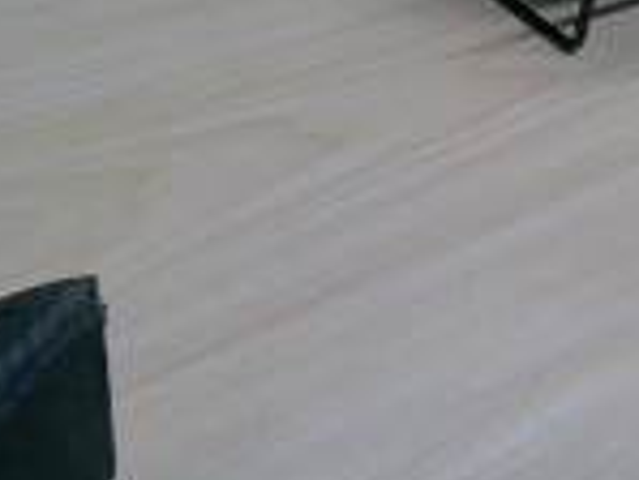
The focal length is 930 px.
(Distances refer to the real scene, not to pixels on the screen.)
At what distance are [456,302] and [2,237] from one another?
0.114 m

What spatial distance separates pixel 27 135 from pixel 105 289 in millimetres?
64

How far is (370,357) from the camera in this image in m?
0.214

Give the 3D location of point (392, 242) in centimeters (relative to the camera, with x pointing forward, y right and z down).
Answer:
(24.1, 1.9, 0.1)

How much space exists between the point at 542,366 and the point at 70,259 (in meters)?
0.117

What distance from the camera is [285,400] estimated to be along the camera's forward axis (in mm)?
204

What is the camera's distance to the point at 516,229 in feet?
0.807

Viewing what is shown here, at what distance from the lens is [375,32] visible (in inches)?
12.31

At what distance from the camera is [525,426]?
0.659ft

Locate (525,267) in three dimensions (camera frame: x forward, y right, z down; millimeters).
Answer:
(236, 53, 7)

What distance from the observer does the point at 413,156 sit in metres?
0.267

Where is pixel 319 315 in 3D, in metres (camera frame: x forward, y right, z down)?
(0.222, 0.000, 0.018)

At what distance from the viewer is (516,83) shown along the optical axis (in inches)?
11.62

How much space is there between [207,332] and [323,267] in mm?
34

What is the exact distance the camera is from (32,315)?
89 millimetres

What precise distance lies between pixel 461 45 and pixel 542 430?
0.153 m

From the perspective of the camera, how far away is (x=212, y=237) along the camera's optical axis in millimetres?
240

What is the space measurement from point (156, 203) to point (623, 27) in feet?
0.588
